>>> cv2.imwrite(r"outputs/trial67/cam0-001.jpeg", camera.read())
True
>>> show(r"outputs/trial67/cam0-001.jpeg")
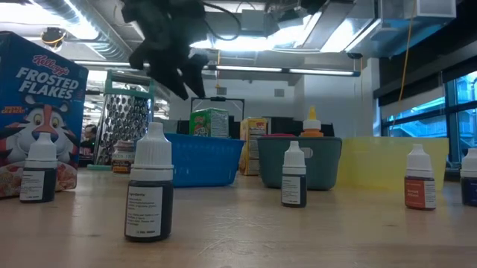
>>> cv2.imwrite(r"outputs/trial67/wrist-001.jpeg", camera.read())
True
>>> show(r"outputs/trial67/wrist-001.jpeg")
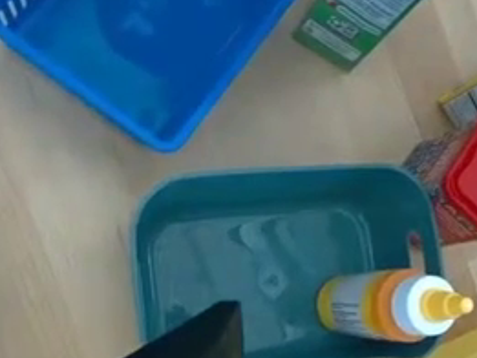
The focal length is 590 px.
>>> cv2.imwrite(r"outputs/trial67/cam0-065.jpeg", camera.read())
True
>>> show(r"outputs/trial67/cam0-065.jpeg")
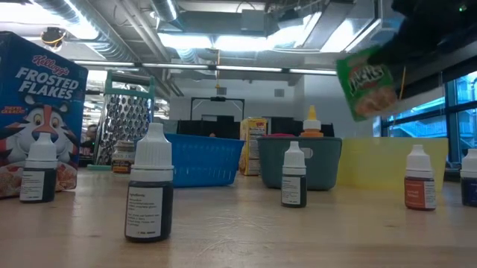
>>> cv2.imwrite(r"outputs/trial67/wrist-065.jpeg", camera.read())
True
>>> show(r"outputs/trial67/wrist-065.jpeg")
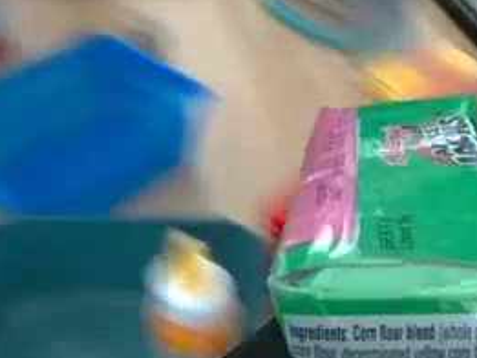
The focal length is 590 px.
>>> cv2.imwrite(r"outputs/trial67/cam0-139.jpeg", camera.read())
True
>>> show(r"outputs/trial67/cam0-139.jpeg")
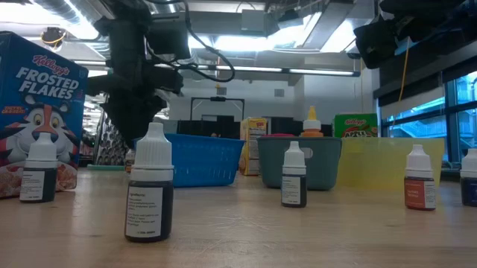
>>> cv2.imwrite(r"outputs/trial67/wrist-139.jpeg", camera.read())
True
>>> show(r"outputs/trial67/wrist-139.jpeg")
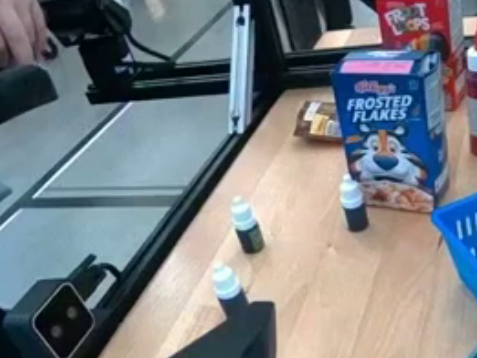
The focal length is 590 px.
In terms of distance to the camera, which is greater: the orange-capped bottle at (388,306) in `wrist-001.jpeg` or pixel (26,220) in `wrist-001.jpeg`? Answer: pixel (26,220) in `wrist-001.jpeg`
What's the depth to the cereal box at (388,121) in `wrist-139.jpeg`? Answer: about 438 millimetres
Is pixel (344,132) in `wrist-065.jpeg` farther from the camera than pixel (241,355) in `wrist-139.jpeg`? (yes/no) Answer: yes
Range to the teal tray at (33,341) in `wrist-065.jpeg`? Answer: about 341 millimetres
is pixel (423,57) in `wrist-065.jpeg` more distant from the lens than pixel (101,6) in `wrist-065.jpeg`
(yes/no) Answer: no
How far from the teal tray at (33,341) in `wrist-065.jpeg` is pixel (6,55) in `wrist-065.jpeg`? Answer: about 301 millimetres
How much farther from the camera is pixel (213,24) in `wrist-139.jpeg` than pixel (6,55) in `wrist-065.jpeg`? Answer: 2935 millimetres
